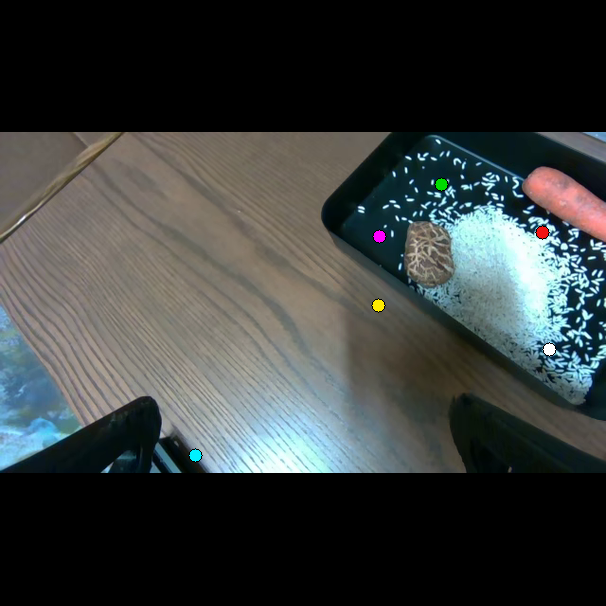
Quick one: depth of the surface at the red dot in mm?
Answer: I'd estimate 277 mm.
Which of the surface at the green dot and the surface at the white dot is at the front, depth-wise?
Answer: The surface at the white dot is nearer the lens.
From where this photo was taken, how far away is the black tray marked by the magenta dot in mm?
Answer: 303 mm from the camera.
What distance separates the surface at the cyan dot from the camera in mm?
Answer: Maybe 275 mm.
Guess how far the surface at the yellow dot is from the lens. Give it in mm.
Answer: Roughly 287 mm from the viewpoint.
